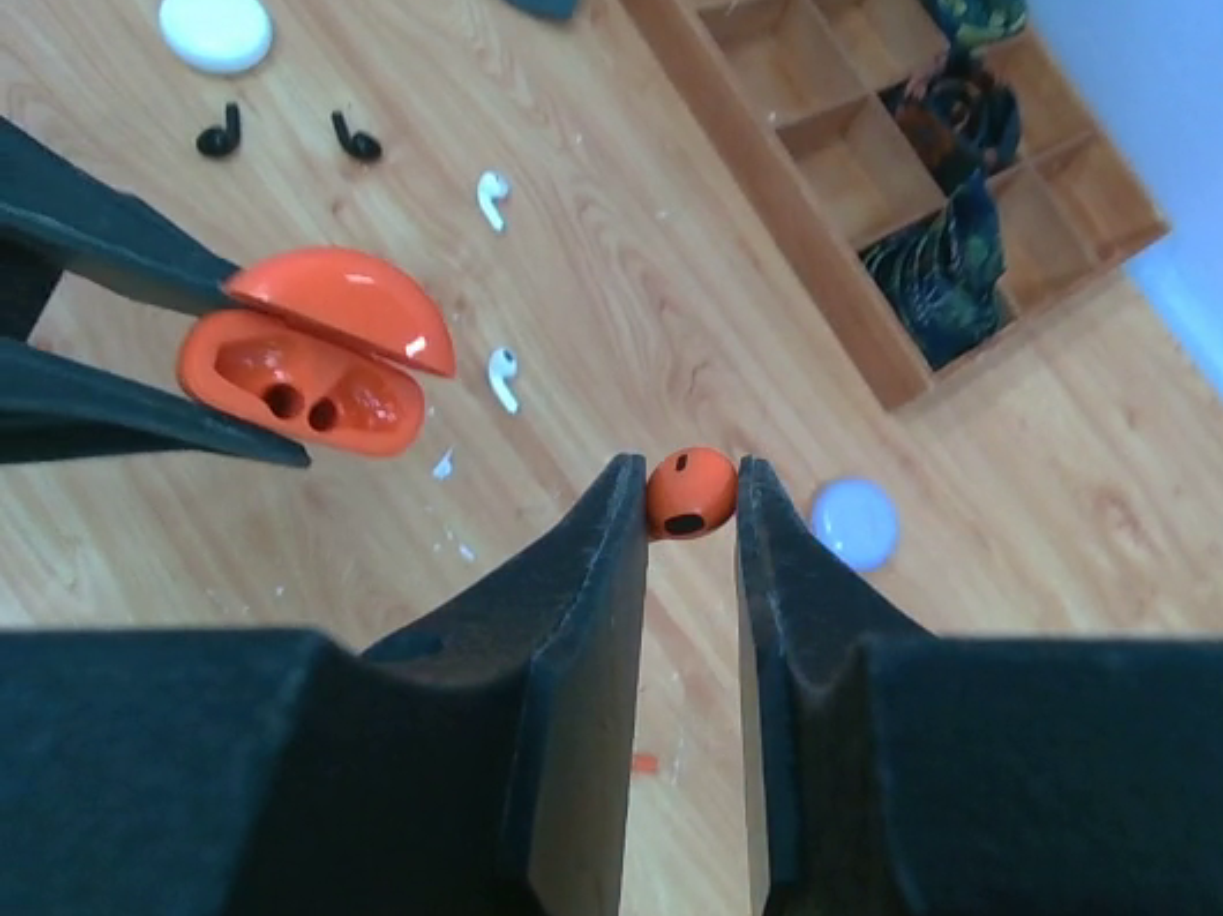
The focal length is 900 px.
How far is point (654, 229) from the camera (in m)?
0.517
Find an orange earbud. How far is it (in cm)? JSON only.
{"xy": [695, 483], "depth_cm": 13.7}
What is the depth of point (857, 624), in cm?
8.2
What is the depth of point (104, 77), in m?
0.428
